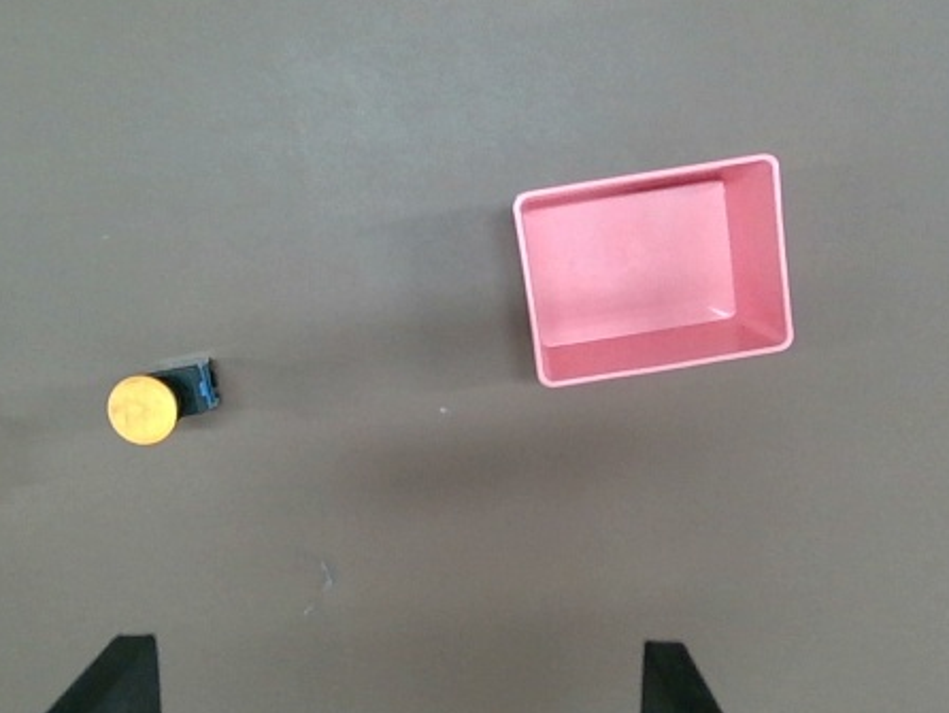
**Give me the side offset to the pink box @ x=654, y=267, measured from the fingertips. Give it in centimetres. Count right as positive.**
+13.4

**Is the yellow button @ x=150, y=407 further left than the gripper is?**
yes

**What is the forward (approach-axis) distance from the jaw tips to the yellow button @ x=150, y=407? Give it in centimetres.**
29.2

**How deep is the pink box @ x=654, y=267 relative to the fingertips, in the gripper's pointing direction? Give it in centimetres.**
36.2

